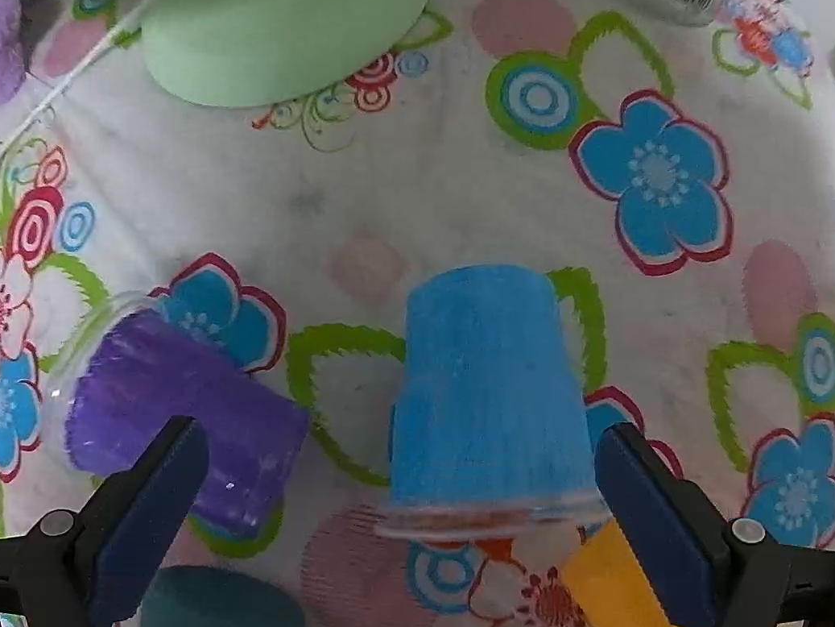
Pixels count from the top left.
Operator: In the wrist camera's frame, what's the left/right, up/down and forward/back translation from the purple cup at column 132, row 371 to the blue cup at column 489, row 448? Answer in m. Use signs: + is right and up and forward.
Robot: [0.108, -0.016, -0.014]
Operator: If the fingers spread to 0.03 m, is the blue cup at column 489, row 448 narrow enough for them?
Robot: no
